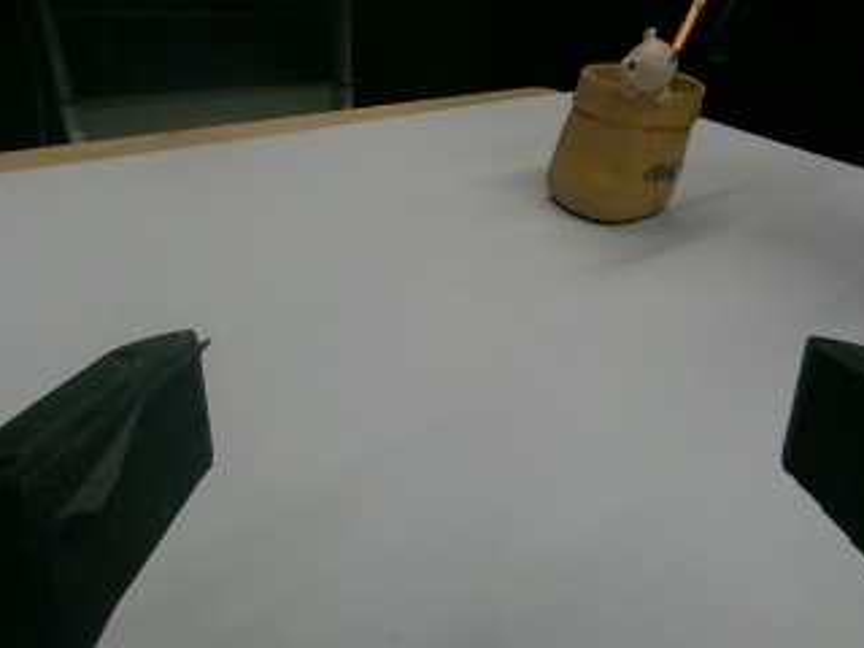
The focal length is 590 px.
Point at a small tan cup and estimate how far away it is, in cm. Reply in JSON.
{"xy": [622, 144], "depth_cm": 33.2}
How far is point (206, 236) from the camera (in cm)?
30.8
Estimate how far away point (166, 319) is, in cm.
24.6
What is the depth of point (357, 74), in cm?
174.8
